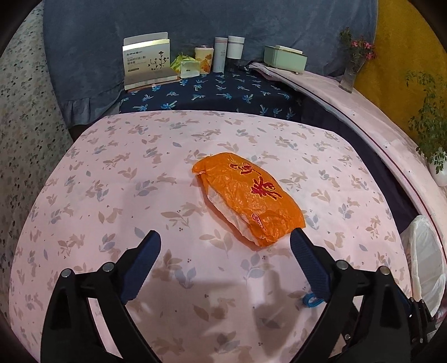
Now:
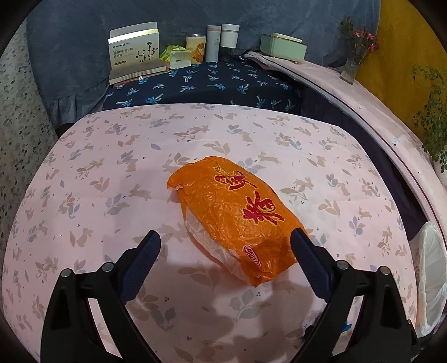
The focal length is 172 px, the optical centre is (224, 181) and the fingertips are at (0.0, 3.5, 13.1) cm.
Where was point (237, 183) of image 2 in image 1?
[246, 170]
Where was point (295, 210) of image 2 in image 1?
[291, 194]
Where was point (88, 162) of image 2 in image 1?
[114, 155]
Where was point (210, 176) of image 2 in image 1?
[226, 164]
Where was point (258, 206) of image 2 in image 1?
[262, 186]
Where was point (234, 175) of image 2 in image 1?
[244, 165]
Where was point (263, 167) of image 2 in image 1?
[266, 162]
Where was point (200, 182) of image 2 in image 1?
[219, 168]
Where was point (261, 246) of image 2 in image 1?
[265, 215]
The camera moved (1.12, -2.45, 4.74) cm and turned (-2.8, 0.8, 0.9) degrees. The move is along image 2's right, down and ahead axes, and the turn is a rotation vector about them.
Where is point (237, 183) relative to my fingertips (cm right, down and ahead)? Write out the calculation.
Same point in image 1: (246, 170)
Lens distortion: small
Corrected for the turn = (246, 170) rotated by (2.8, -0.8, -0.9) degrees = (243, 161)
Disparity in y = 161 - 183 = -22 px
Pixels from centre = 161 - 181 = -20 px
Depth = (focal length × move down - pixels from centre × move ahead) / disparity = (172 × (-2.45) - (-20) × 4.74) / (-22) = (-421.4 - (-94.8)) / (-22) = -326.6 / (-22) = 14.8 cm
Right of the camera = (x - centre x) × depth / focal length = (237 - 224) × 14.8 / 172 = 1.1 cm
Down from the camera = (y - centre y) × depth / focal length = (183 - 181) × 14.8 / 172 = 0.2 cm
Offset = (right, down, depth) - fingertips = (1.1, 0.2, 14.8) - (0.0, 3.5, 13.1) = (1.1, -3.3, 1.7) cm
Would the fingertips close on that exact spot? no
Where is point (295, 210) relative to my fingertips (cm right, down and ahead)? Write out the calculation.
Same point in image 1: (291, 194)
Lens distortion: small
Corrected for the turn = (291, 194) rotated by (2.8, -0.8, -0.9) degrees = (288, 184)
Disparity in y = 184 - 210 = -26 px
Pixels from centre = 184 - 181 = 3 px
Depth = (focal length × move down - pixels from centre × move ahead) / disparity = (172 × (-2.45) - 3 × 4.74) / (-26) = (-421.4 - 14.22) / (-26) = -435.62 / (-26) = 16.8 cm
Right of the camera ≈ 7.4 cm
Down from the camera ≈ 3.0 cm
Offset = (right, down, depth) - fingertips = (7.4, 3.0, 16.8) - (0.0, 3.5, 13.1) = (7.4, -0.5, 3.7) cm
Would the fingertips close on that exact spot? no
